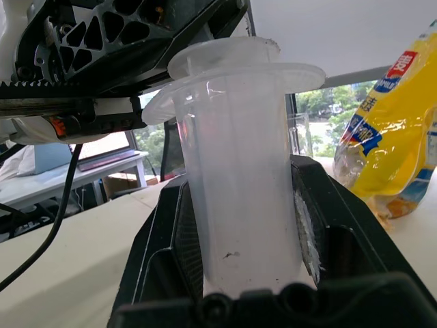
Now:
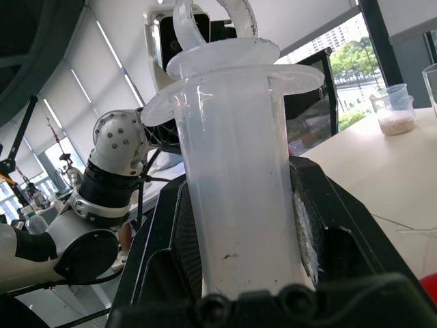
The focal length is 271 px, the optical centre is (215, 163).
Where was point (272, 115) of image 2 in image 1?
moved
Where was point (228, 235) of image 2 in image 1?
moved
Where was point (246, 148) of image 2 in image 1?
moved
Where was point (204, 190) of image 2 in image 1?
moved
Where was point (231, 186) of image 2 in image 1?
moved
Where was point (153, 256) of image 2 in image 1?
on the gripper
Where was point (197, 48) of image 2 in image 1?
moved
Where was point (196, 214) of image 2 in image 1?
on the gripper
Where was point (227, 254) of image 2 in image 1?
moved
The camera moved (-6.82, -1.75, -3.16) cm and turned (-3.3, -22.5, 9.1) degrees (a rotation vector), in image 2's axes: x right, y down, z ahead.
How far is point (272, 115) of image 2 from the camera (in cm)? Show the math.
Same point in image 1: it moved, so can't triangulate
Estimated depth ≈ 7.5 cm
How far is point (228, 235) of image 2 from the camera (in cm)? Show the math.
Same point in image 1: it moved, so can't triangulate
Estimated depth ≈ 8.0 cm
